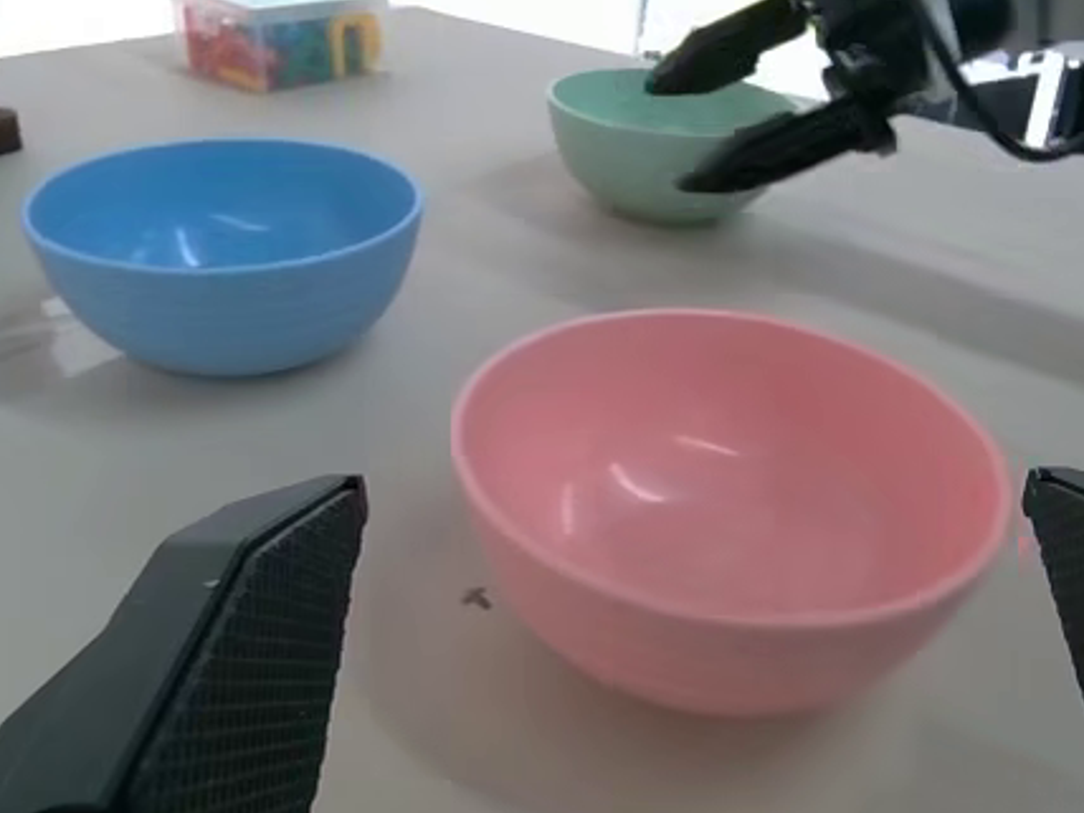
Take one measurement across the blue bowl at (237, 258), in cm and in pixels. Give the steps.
Physical span: about 12.0 cm
Opposite edges: (39, 258), (409, 258)
Span in the image = 409 - 39 = 370 px
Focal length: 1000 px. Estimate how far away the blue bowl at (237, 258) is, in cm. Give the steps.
Depth = focal length * physical span / span in the image = 1000 * 12.0 / 370 = 32.4 cm
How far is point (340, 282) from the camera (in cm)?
34.6
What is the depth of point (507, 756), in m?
0.222
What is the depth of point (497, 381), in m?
0.271
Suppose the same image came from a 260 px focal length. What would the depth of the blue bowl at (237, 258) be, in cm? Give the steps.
Depth = focal length * physical span / span in the image = 260 * 12.0 / 370 = 8.4 cm
